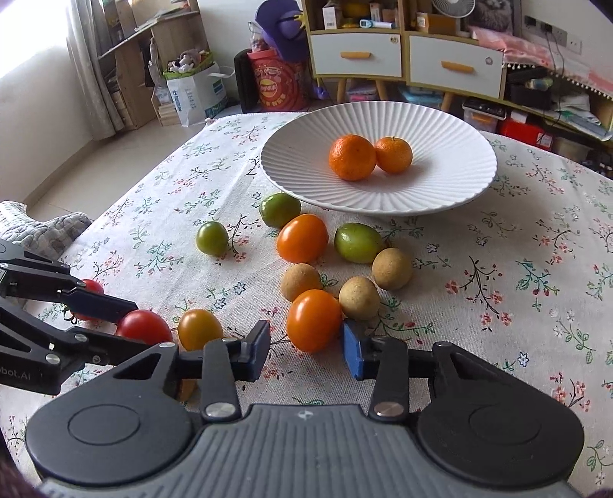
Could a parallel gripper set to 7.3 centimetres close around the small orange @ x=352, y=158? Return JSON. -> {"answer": true}
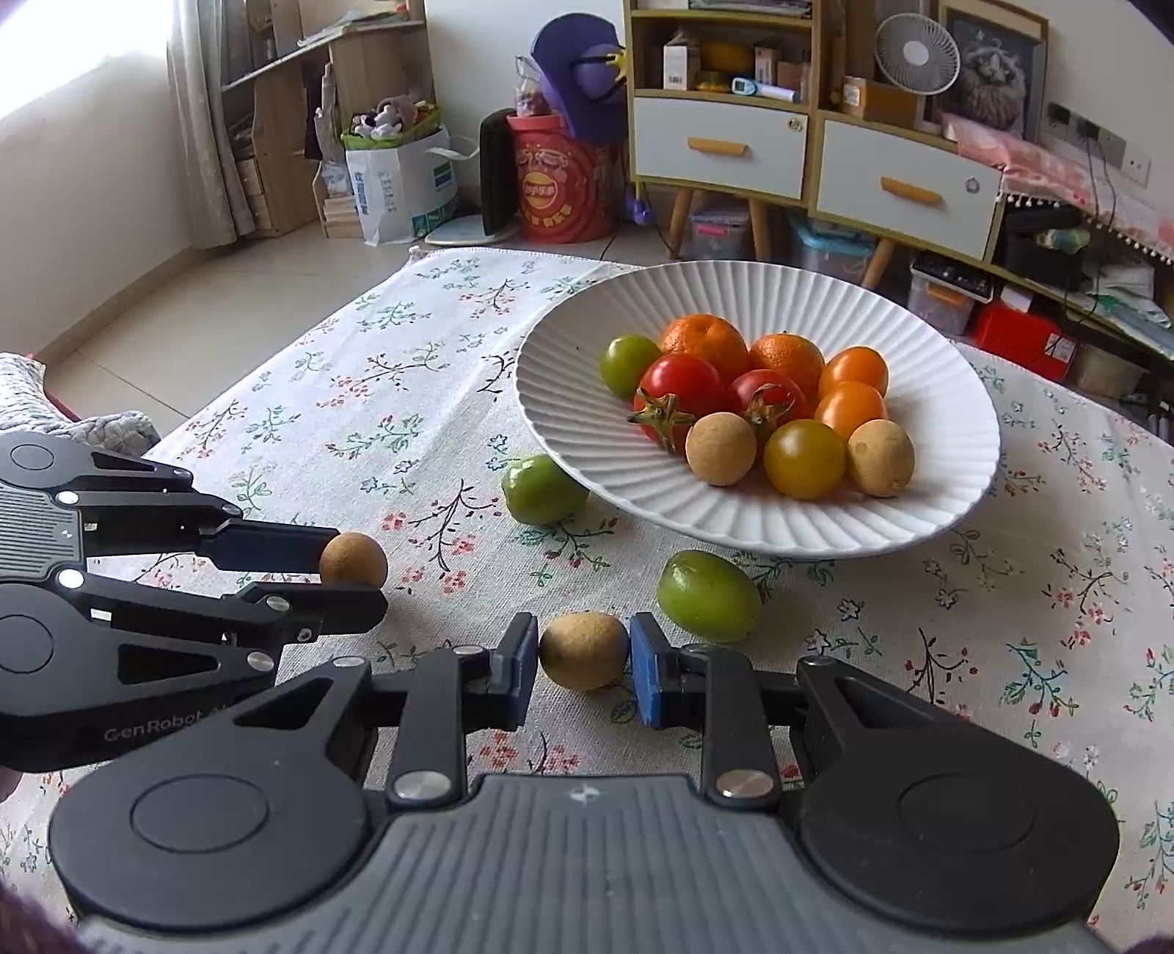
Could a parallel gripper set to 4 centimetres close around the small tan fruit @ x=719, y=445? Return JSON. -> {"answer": true}
